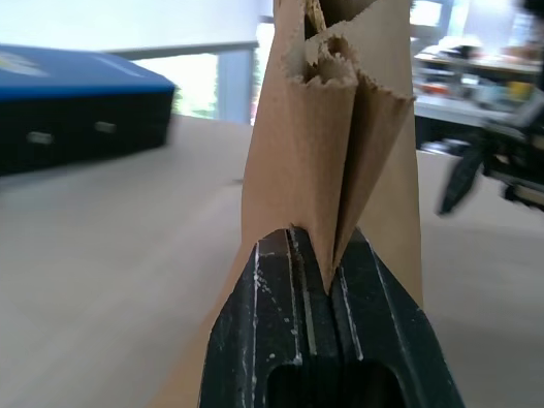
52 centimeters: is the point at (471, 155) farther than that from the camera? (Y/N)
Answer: N.
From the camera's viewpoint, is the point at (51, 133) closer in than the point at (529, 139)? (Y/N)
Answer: N.
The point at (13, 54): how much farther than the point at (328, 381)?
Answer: Approximately 44.4 centimeters.
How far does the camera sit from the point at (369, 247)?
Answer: It's 7.1 centimeters away.
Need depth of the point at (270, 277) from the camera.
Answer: Close to 6.5 centimeters.
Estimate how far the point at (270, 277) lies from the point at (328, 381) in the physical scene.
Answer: 1.7 centimeters
